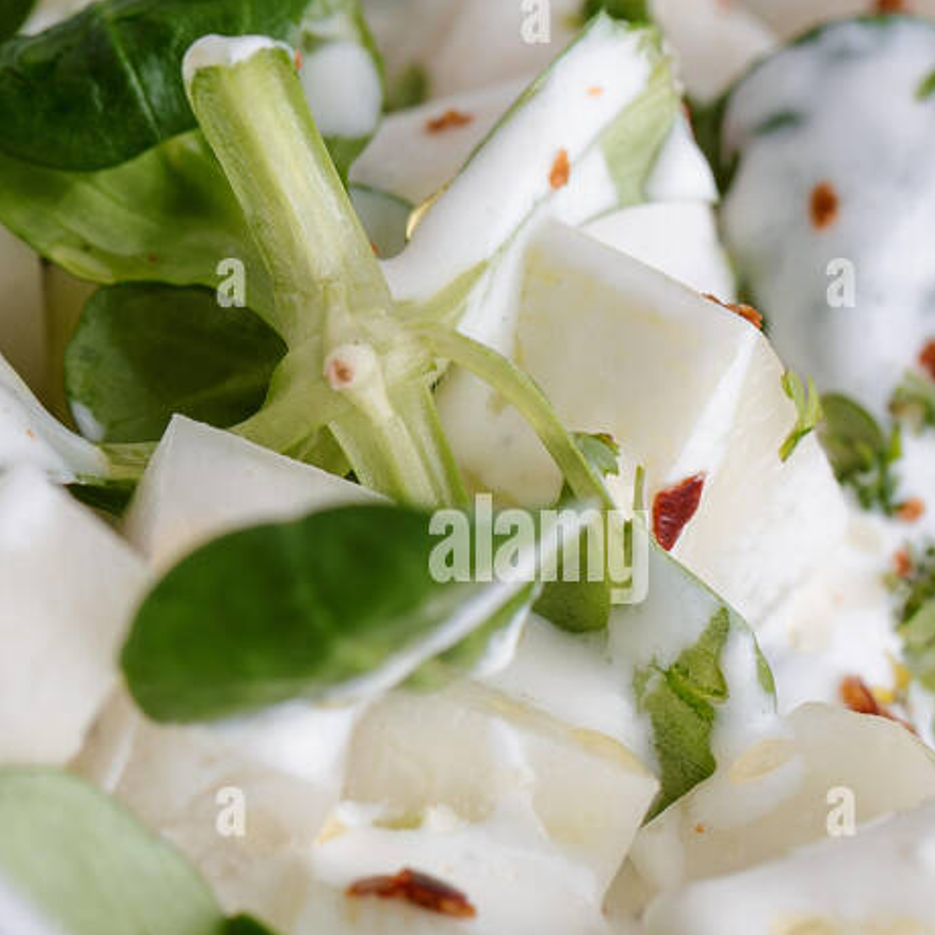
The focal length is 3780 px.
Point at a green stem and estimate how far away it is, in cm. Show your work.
Position in the image: (523, 405)
Edges: (433, 324), (618, 507)
Apparent size = √((618 - 433)² + (507 - 324)²) = 260 px
Real size ≈ 1.1 cm
Distance from the camera = focal length · real size / apparent size = 3780 · 1.1 / 260 = 16.0 cm
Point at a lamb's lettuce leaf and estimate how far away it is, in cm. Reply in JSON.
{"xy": [139, 122], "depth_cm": 15.9}
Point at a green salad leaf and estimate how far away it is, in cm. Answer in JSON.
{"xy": [131, 59], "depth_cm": 16.0}
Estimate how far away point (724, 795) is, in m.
0.159
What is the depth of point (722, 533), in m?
0.166
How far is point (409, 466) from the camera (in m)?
0.154
